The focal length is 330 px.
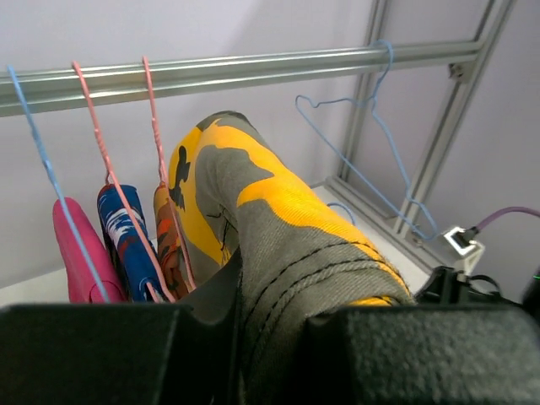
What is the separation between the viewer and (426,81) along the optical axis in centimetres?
77.5

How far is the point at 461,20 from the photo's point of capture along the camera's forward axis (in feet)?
2.204

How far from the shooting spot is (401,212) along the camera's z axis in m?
0.820

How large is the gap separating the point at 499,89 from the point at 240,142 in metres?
0.716

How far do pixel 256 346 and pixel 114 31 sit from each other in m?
0.648

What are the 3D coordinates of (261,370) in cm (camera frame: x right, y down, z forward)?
(-0.3, 3.6, 7.2)

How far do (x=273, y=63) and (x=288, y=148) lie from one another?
0.545 metres

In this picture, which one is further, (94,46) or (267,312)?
(94,46)

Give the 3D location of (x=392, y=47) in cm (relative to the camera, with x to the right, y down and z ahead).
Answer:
(17.5, -23.0, 47.8)

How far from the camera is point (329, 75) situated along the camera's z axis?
1.455 ft

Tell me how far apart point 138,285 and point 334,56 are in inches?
14.96

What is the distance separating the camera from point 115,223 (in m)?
0.465

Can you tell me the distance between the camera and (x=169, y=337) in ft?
0.122

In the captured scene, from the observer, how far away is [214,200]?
0.477 ft

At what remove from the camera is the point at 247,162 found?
0.409ft

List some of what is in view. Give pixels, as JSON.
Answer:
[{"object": "orange camouflage trousers", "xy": [171, 245]}]

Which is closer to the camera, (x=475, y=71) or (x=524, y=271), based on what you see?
(x=475, y=71)

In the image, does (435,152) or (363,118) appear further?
(363,118)
